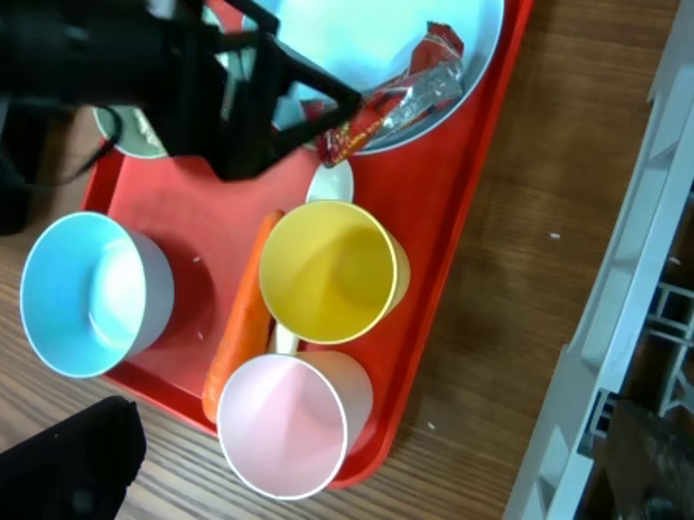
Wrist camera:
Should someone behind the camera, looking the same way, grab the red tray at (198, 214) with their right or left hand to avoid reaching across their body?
left
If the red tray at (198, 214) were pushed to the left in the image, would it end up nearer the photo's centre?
no
